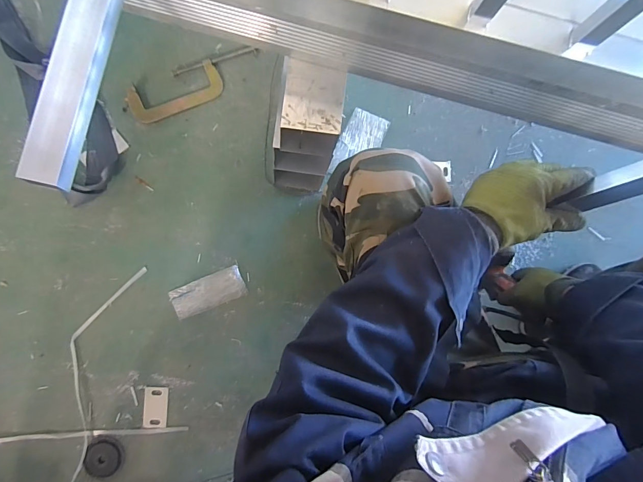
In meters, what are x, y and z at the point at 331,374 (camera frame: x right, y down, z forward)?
(0.008, 0.128, 0.333)

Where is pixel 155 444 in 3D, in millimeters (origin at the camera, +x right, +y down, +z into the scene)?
(-387, 471, 761)

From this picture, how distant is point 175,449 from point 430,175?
2.603 feet

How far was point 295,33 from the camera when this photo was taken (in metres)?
0.553

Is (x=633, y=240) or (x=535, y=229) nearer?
(x=535, y=229)

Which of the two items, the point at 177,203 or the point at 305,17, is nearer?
the point at 305,17

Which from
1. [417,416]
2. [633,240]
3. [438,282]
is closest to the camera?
[417,416]

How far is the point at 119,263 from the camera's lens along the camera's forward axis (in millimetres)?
808

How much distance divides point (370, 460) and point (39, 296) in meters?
0.859

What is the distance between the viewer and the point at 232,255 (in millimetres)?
850

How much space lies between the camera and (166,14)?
1.829ft

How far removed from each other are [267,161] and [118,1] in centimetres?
46.2

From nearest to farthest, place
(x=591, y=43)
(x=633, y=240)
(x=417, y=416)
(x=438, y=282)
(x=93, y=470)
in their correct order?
(x=417, y=416), (x=438, y=282), (x=591, y=43), (x=93, y=470), (x=633, y=240)

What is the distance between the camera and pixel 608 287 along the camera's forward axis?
47.0 centimetres

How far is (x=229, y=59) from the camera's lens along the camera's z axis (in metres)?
0.930

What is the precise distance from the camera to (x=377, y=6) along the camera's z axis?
1.544 ft

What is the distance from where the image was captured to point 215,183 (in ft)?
2.838

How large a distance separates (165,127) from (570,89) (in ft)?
2.674

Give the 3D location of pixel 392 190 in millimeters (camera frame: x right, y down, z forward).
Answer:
(80, -58, 433)

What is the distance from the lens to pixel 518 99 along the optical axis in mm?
588

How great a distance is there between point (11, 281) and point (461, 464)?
0.974 m

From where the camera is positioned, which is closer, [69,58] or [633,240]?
[69,58]

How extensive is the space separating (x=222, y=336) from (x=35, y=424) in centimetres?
47.1
